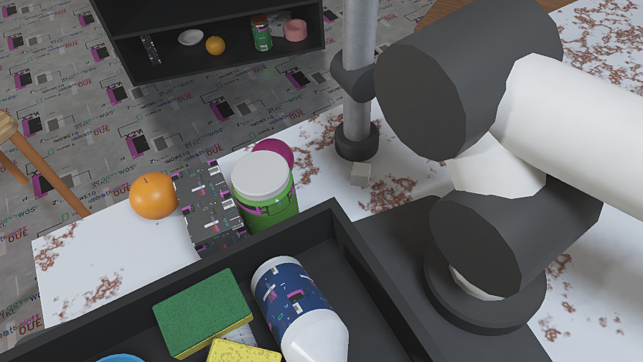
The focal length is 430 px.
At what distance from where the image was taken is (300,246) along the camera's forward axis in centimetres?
55.9

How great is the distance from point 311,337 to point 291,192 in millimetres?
189

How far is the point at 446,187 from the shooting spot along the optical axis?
0.627 m

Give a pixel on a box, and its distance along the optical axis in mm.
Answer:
(208, 208), 528 mm

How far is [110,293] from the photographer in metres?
0.556

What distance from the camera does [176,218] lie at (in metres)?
0.622

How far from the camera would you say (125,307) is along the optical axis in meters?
0.467

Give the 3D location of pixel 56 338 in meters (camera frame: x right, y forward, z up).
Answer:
(-0.277, 0.447, -0.165)

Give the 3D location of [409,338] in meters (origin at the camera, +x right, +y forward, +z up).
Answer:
(0.093, 0.451, -0.166)

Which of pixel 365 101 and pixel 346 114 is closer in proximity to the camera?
pixel 365 101

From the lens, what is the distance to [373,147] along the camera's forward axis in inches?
25.63

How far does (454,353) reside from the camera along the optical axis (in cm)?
48.5

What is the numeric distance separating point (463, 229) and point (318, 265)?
0.729 feet

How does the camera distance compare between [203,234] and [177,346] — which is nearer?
[177,346]

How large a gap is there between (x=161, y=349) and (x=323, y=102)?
1.283 m

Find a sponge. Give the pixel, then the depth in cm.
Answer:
[202,314], 44.0 cm

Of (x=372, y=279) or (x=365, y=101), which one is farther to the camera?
(x=365, y=101)

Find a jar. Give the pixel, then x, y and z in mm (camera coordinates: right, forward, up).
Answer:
(263, 189), at (-68, 500, -10)

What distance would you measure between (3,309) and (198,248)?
1075 millimetres

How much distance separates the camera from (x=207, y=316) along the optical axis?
44.0 cm

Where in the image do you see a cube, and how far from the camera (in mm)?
(360, 174), 619 mm
